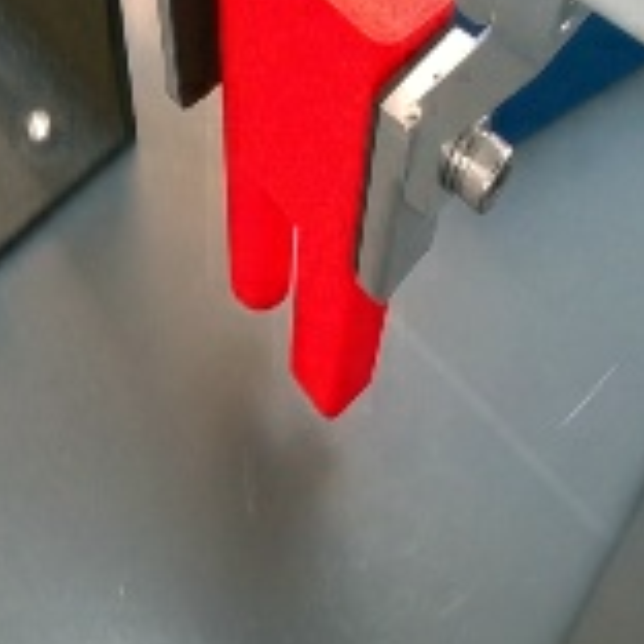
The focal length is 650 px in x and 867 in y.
I'd like to know which is nearer the camera: the spot at pixel 76,633 or the spot at pixel 534,2.
A. the spot at pixel 76,633 B. the spot at pixel 534,2
B. the spot at pixel 534,2
What's the camera depth reading for the spot at pixel 55,456?
A. 20.7 centimetres B. 32.5 centimetres
A. 20.7 centimetres
What's the distance to the spot at pixel 518,493 from the camera position?
A. 22.3 centimetres B. 12.7 centimetres C. 7.3 centimetres
A. 22.3 centimetres
